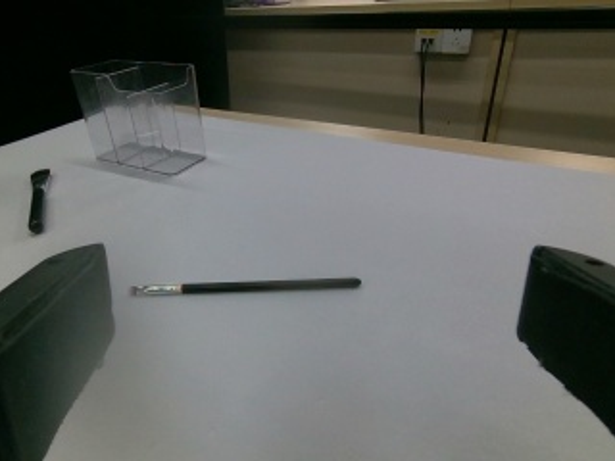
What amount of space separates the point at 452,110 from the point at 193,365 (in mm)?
1459

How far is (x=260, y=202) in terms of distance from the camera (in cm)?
36.9

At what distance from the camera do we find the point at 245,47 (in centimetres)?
165.7

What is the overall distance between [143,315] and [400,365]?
0.152 m

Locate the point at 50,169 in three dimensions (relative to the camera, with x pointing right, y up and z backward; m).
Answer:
(-0.290, 0.068, -0.449)

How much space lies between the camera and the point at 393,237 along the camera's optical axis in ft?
1.034

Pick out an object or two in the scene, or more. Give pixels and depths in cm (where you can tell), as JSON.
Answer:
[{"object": "thin black brush", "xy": [246, 285], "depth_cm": 26.7}, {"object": "clear plastic organizer", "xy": [139, 116]}, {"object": "thick black makeup brush", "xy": [39, 200], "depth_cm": 36.5}]

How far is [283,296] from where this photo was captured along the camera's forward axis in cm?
26.2

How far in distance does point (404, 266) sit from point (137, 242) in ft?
0.658

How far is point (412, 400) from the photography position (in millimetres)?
197

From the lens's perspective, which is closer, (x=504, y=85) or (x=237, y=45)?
(x=504, y=85)

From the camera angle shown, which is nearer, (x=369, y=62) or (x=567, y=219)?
(x=567, y=219)

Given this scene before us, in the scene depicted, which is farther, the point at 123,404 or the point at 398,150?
the point at 398,150

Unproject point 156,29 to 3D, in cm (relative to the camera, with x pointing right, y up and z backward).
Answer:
(-40.5, 53.9, -108.5)

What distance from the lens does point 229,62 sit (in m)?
1.717

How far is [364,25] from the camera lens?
3.877 feet

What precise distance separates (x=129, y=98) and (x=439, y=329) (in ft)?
1.132

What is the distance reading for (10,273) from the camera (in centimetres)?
28.7
